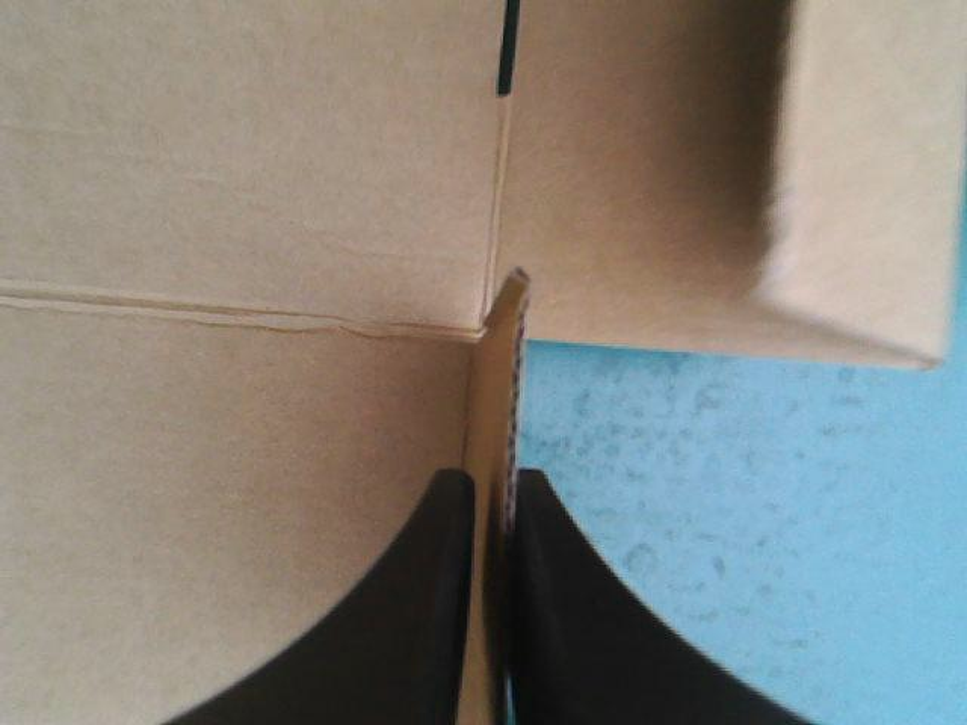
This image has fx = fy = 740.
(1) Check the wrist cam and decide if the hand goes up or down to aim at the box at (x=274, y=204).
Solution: I'd say up.
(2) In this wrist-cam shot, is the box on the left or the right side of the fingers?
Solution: Left!
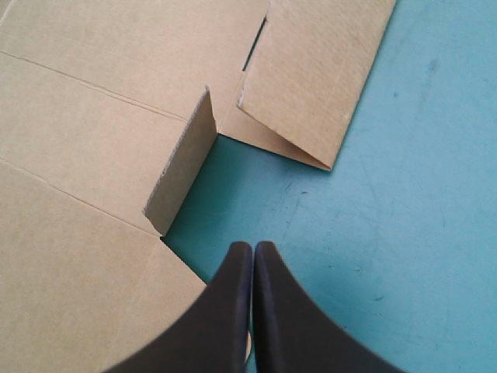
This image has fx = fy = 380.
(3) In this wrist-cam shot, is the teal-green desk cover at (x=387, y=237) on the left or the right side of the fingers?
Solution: Right!
